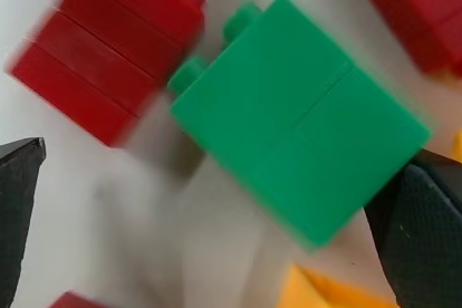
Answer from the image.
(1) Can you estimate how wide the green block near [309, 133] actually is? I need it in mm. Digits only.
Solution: 38
